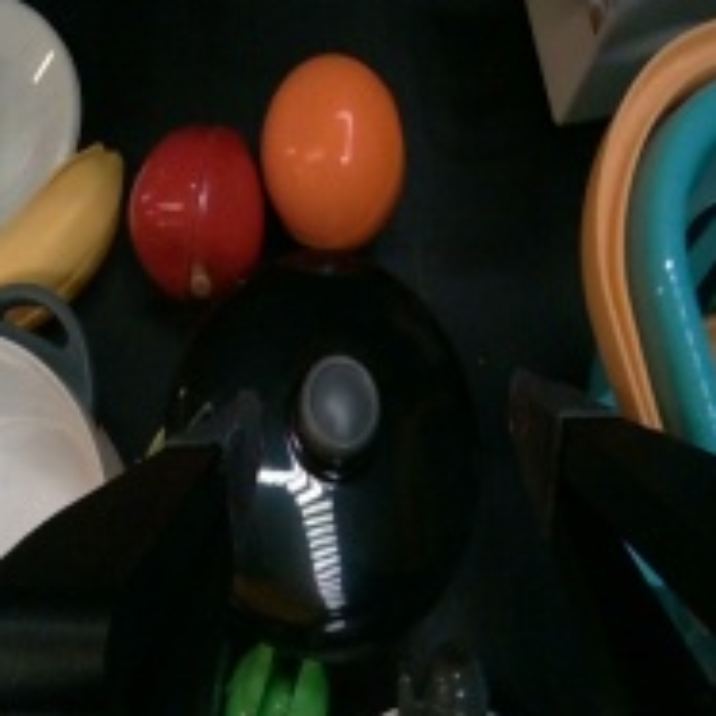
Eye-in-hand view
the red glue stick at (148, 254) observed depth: red glue stick not found
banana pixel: (36, 227)
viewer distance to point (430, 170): 27.3 cm
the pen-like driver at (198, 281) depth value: not visible
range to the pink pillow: can't see any pink pillow
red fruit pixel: (197, 204)
